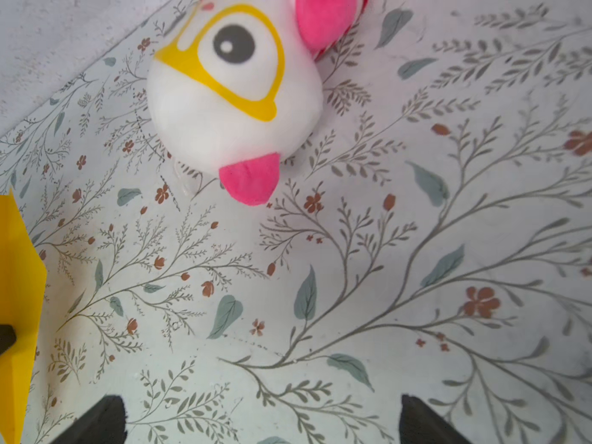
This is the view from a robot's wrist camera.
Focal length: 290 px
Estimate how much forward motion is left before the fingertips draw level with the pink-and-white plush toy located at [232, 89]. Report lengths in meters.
That'd be 0.108 m.
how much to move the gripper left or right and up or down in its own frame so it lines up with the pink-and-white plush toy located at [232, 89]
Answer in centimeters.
It's 1.4 cm left and 9.0 cm up.
